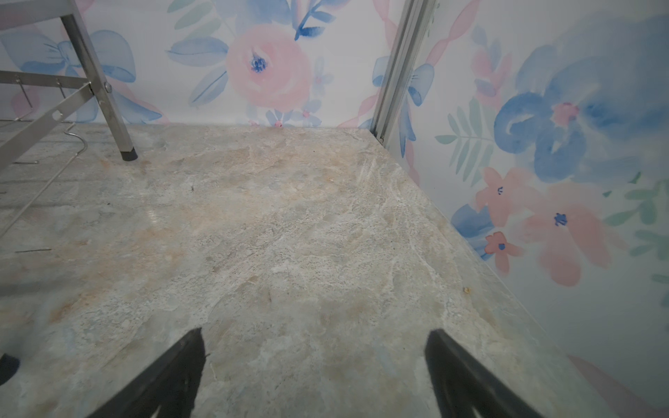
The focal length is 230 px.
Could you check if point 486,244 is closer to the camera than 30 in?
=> Yes.
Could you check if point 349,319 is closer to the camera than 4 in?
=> No.
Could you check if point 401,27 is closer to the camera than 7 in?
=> No.
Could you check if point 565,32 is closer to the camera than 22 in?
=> Yes.
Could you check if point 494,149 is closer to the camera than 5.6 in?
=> No.
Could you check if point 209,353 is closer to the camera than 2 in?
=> No.
